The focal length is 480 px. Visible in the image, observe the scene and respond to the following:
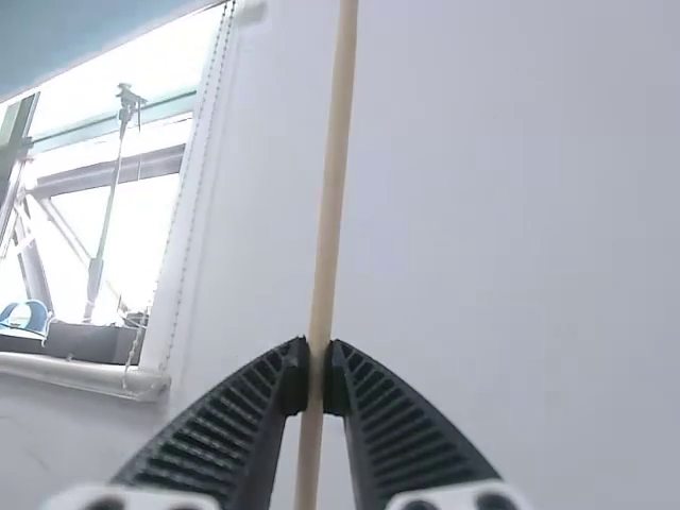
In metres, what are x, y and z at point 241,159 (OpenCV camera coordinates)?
(-0.130, -0.114, 0.571)

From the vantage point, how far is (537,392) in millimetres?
361

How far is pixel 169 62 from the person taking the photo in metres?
0.857

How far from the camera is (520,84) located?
1.362ft

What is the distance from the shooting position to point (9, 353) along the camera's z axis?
28.66 inches

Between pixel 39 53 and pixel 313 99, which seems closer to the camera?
pixel 313 99

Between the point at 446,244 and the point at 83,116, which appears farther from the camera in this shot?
the point at 83,116

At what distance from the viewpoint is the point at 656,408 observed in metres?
0.324

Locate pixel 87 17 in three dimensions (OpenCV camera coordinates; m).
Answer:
(-0.437, -0.396, 0.796)

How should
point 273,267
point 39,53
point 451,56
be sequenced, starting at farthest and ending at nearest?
point 39,53 → point 273,267 → point 451,56

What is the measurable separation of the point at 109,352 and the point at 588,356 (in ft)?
1.854

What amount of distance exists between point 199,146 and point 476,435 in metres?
0.469

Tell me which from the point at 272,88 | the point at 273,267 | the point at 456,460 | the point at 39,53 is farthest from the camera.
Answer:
the point at 39,53

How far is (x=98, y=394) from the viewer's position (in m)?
0.604

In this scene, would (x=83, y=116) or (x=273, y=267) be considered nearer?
(x=273, y=267)

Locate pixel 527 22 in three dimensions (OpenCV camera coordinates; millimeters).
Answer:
(156, -206, 425)

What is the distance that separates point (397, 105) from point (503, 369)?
26.8 centimetres

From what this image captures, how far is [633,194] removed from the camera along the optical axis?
13.81 inches

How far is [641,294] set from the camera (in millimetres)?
338

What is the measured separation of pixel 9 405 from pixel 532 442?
728 mm

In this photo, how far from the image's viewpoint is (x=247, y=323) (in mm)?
513

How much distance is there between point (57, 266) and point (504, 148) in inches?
40.69

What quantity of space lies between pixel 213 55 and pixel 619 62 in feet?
1.606
